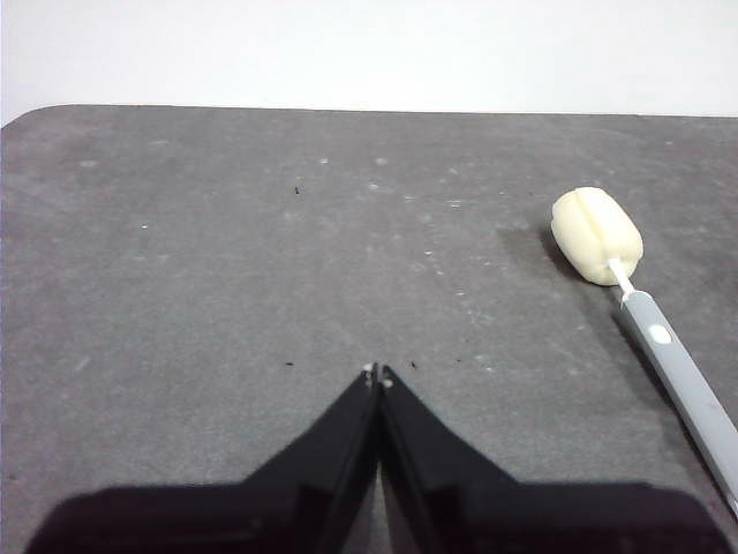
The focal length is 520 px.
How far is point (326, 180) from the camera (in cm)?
52.4
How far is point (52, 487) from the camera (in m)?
0.23
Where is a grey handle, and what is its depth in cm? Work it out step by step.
Pixel: (706, 418)
Edge pixels: (678, 408), (711, 389)
Size in pixels = sqrt((711 - 678)^2 + (408 - 389)^2) = 38 px
Actual size: about 2.0 cm
Distance from the camera = focal length * actual size / size in pixels = 520 * 2.0 / 38 = 27.4 cm
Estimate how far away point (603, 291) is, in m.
0.38
